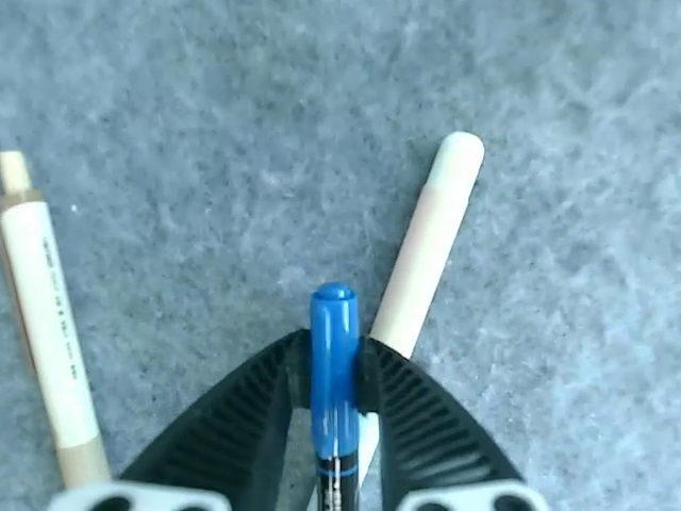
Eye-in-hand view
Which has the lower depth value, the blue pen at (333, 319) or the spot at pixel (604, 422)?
The blue pen at (333, 319).
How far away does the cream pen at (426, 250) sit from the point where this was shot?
12.5 cm.
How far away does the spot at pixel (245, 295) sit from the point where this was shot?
13.1 cm.
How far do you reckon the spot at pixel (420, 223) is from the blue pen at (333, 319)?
3.5 cm.
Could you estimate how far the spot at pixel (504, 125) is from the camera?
12.7 cm.
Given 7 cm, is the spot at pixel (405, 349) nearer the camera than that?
No.
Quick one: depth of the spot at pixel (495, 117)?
12.7 cm.
